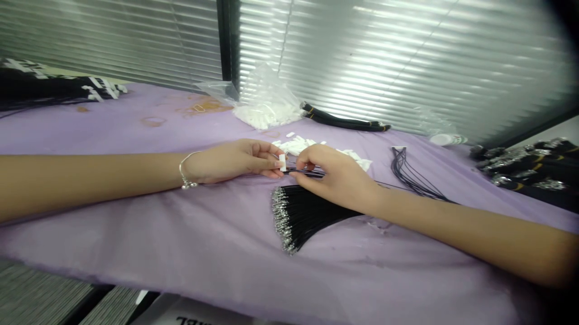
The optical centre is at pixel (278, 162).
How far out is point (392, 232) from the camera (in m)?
0.170

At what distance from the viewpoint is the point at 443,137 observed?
45.5 centimetres

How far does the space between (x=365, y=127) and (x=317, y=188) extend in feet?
1.517

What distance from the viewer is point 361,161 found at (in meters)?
0.288

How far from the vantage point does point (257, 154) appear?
0.701 feet

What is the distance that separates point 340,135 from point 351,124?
0.119m

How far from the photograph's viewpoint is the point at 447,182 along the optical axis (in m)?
0.281

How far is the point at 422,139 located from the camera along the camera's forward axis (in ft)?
1.601

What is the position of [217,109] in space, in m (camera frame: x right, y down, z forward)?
(-0.184, -0.213, 0.430)

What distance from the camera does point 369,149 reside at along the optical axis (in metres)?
0.366

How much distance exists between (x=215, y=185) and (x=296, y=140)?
8.59 inches

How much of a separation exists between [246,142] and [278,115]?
278mm

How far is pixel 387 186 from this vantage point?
249 mm

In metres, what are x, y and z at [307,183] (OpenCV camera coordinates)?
(0.037, 0.036, 0.181)

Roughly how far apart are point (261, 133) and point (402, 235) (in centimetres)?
32.8

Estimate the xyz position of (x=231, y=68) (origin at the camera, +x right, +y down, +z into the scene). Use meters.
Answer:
(-0.153, -0.410, 0.469)

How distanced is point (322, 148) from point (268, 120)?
256 mm

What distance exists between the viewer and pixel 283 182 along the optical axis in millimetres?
211
